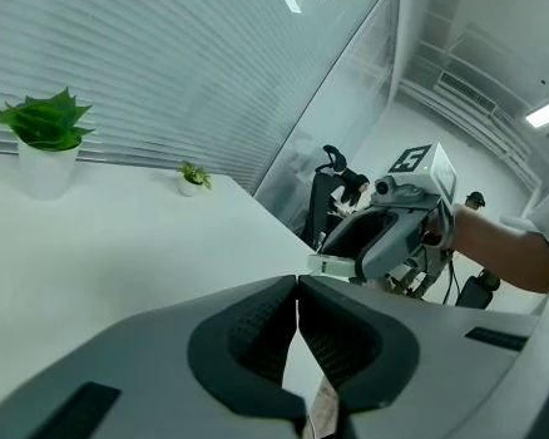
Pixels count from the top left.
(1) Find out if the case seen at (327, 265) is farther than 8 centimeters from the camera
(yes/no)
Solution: yes
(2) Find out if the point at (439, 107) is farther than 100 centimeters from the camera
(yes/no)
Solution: yes
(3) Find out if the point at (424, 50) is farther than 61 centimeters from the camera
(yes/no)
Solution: yes
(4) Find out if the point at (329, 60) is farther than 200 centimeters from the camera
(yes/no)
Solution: no
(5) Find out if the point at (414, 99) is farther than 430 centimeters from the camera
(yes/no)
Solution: no
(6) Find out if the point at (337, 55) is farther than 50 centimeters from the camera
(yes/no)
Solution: yes
